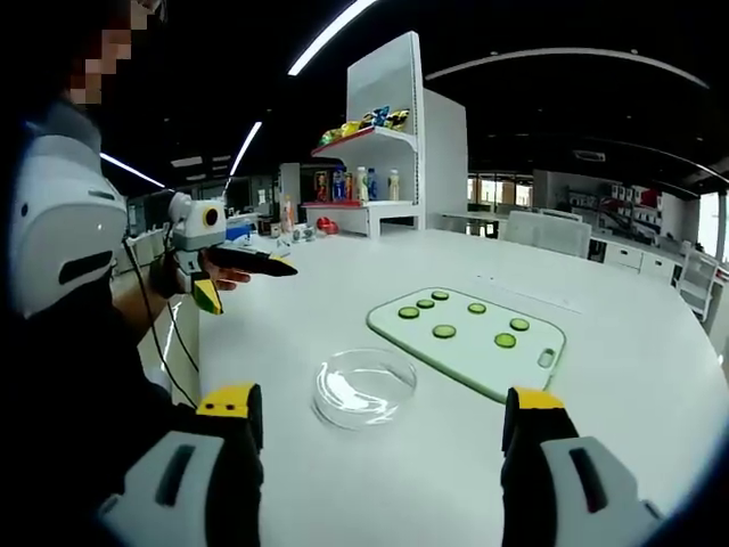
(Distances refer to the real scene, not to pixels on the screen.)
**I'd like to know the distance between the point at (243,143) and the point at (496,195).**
~6.348 m

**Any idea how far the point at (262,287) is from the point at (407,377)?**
~0.423 m

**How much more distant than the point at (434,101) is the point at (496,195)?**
~2.837 m

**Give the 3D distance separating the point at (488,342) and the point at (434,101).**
~3.353 m

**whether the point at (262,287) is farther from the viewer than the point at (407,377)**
yes

